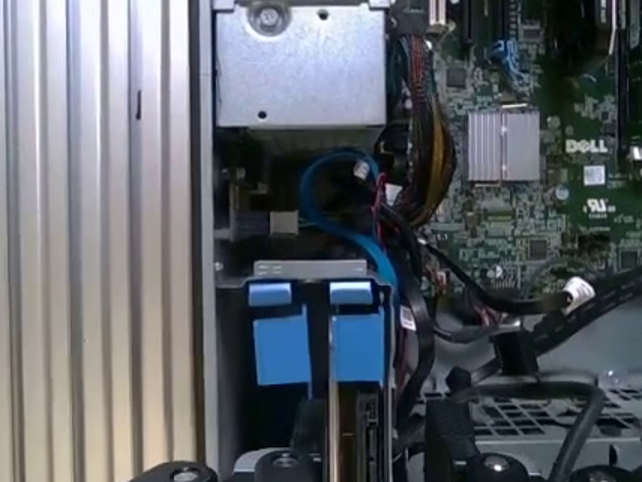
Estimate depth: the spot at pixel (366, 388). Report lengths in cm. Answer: That's 23.7 cm.
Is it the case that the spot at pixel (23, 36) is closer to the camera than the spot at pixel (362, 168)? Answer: no
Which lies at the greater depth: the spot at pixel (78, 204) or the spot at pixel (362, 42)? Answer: The spot at pixel (78, 204).
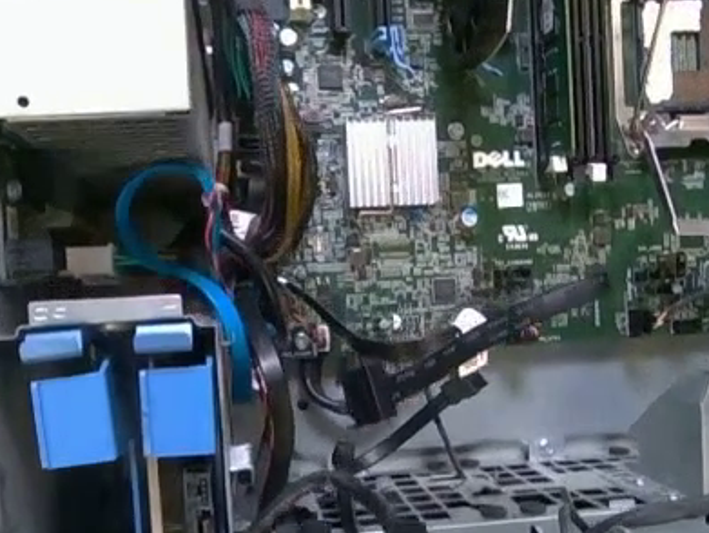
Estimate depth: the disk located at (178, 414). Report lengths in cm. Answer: That's 20.4 cm.
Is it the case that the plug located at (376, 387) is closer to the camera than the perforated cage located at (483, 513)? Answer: yes
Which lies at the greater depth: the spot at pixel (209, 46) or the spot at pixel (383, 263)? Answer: The spot at pixel (383, 263).
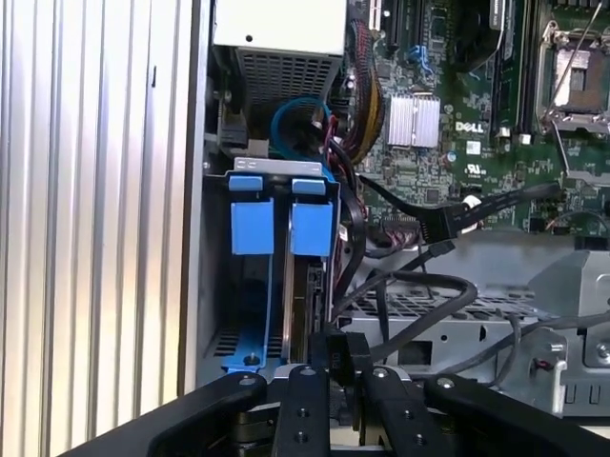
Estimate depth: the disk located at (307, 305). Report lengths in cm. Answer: That's 19.8 cm.
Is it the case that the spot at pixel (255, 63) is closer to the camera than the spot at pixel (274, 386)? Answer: no
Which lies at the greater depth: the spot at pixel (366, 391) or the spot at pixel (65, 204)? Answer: The spot at pixel (65, 204).
